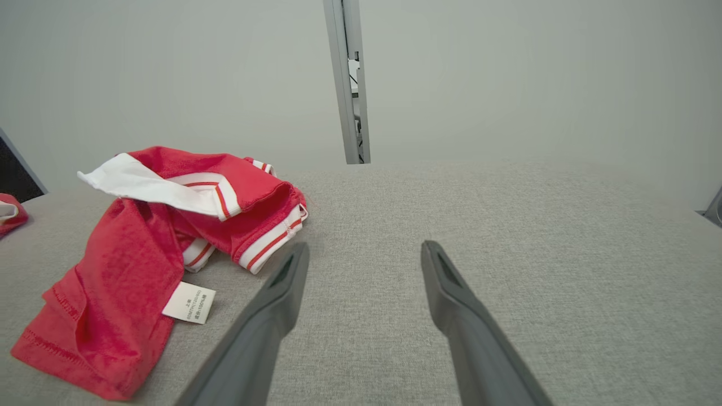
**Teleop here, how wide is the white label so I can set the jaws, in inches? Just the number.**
1.1

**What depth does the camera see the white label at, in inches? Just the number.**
7.9

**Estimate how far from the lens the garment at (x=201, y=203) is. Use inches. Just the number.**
8.4

